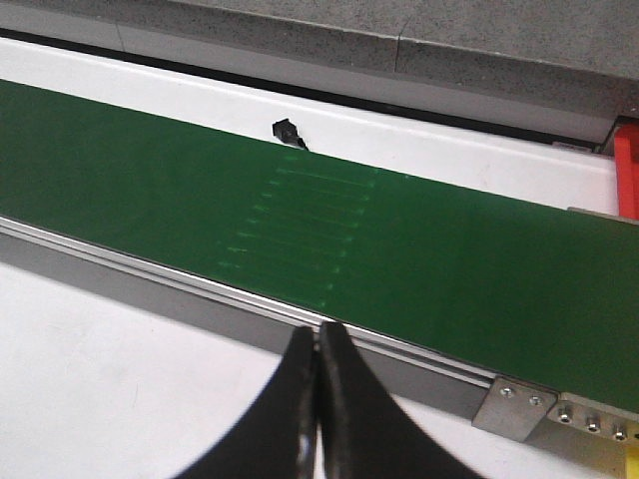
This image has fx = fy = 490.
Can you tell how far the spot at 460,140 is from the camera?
It's 53.7 centimetres away.
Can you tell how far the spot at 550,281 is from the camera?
It's 32.3 centimetres away.
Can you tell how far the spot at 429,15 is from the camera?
It's 52.5 centimetres away.
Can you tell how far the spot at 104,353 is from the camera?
It's 36.8 centimetres away.
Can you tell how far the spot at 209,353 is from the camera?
It's 36.8 centimetres away.
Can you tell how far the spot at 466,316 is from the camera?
It's 30.6 centimetres away.
